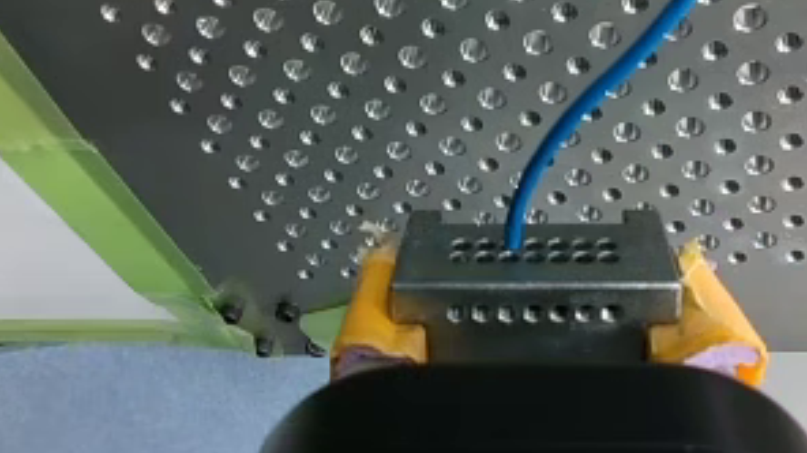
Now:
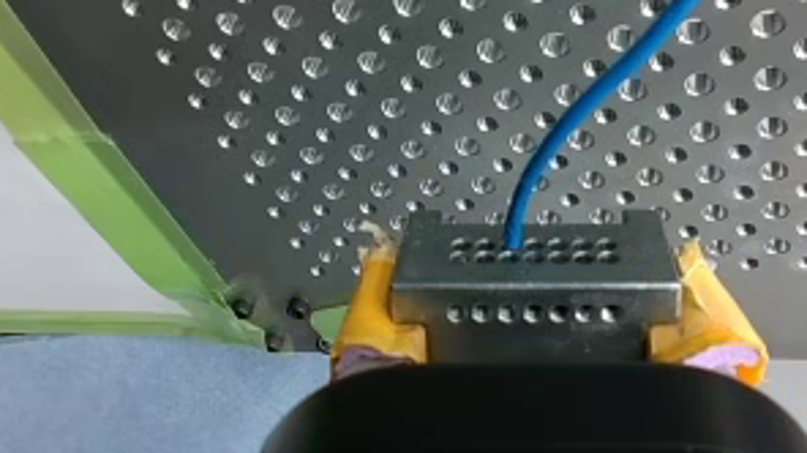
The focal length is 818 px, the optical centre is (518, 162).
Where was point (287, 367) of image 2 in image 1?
[278, 371]
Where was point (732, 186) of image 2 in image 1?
[718, 181]
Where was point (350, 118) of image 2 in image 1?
[334, 121]
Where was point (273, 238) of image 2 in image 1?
[260, 242]
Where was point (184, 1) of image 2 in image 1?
[163, 6]
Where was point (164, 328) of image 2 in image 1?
[153, 335]
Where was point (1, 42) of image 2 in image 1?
out of view
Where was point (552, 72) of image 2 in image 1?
[535, 70]
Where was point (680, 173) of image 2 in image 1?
[666, 169]
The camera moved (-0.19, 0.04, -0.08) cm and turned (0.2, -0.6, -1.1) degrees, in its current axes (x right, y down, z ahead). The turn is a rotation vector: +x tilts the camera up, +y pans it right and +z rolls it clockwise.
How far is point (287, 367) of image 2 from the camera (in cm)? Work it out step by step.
In image 1: (278, 371)
Lens distortion: small
Without the rotation = (278, 371) rotated by (-0.2, 0.6, 1.1) degrees = (283, 369)
Parallax in x = 283 - 287 = -4 px, too small to triangulate
Depth ≈ 46.4 cm
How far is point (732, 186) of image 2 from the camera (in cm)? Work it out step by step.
In image 1: (718, 181)
Lens distortion: small
Without the rotation = (718, 181) rotated by (-0.2, 0.6, 1.1) degrees = (727, 188)
Parallax in x = 727 - 732 = -5 px, too small to triangulate
Depth ≈ 28.3 cm
